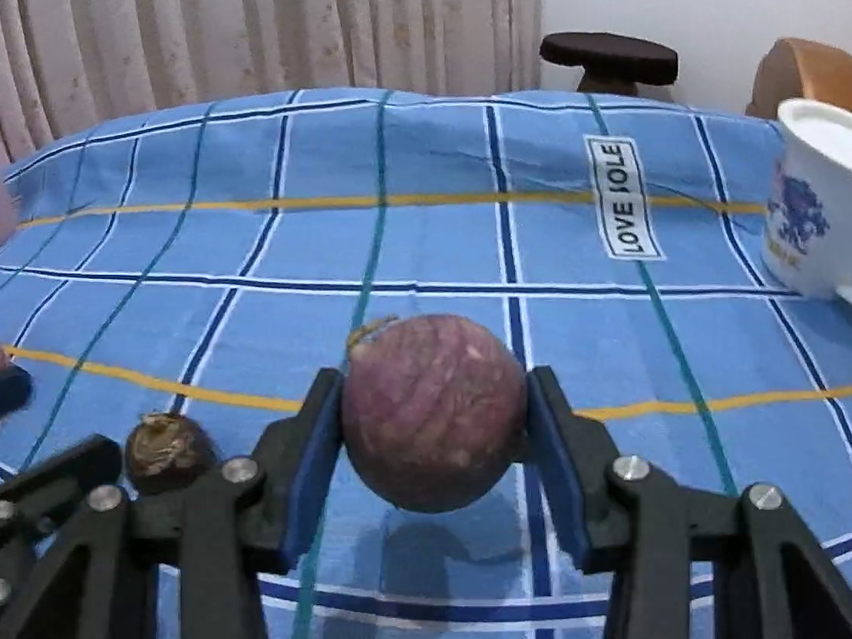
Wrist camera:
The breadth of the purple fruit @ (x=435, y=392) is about 42 mm.
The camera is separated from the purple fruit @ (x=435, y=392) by 97 mm.
